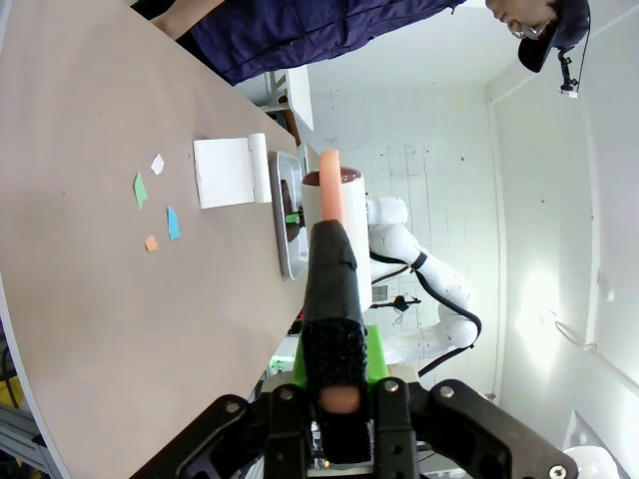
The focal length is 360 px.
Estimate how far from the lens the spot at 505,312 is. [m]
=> The camera is 3.870 metres from the spot at 505,312.
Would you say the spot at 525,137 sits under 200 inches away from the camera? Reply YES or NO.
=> YES
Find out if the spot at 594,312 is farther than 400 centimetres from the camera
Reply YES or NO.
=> NO
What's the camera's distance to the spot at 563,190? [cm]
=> I'd say 249.9 centimetres.
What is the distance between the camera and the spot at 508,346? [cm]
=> 379.2 centimetres.
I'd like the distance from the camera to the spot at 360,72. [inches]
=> That's 138.6 inches.
